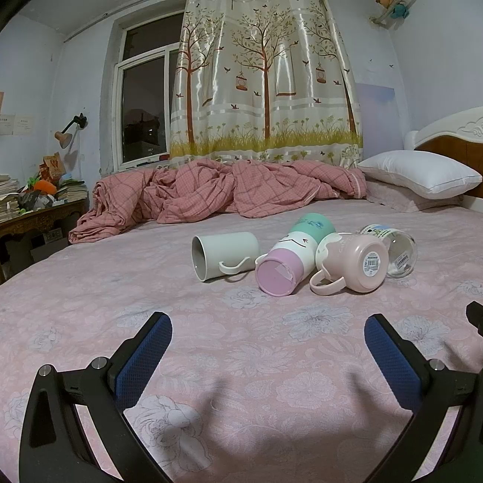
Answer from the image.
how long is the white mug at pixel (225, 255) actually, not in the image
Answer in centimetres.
It comes to about 12.8cm.
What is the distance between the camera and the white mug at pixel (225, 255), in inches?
Its depth is about 14.9in.
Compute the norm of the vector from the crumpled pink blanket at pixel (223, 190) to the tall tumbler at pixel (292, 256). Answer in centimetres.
Roughly 79.0cm.
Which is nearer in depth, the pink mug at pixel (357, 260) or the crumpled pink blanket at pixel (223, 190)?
The pink mug is nearer.
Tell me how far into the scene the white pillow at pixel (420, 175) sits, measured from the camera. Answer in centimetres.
The white pillow at pixel (420, 175) sits about 73.7cm away.
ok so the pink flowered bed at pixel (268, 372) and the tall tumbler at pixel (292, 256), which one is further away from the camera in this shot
The tall tumbler.
